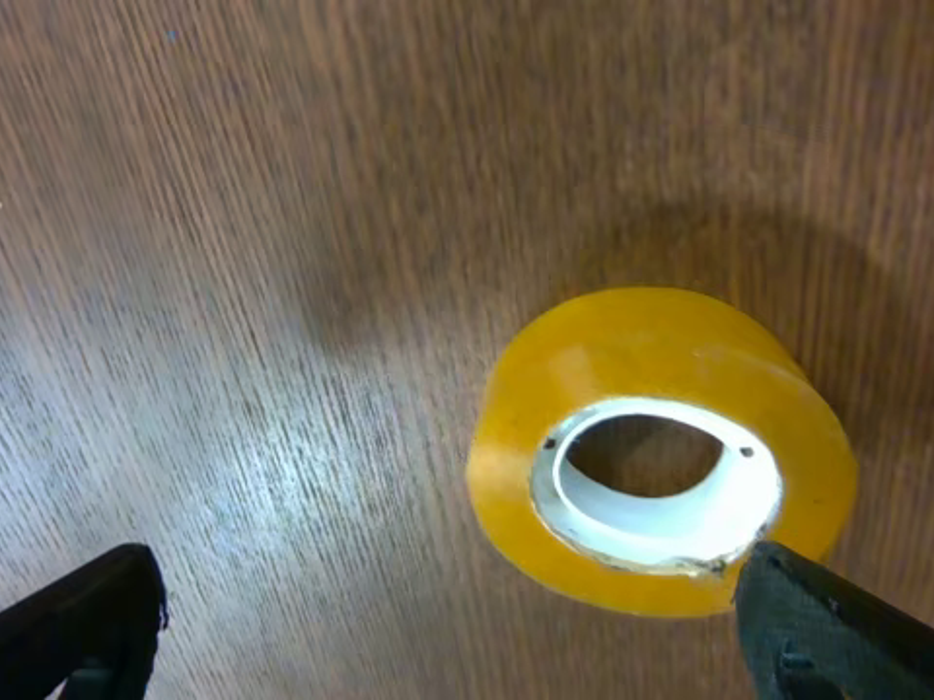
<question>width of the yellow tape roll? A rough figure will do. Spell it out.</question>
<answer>Six centimetres</answer>
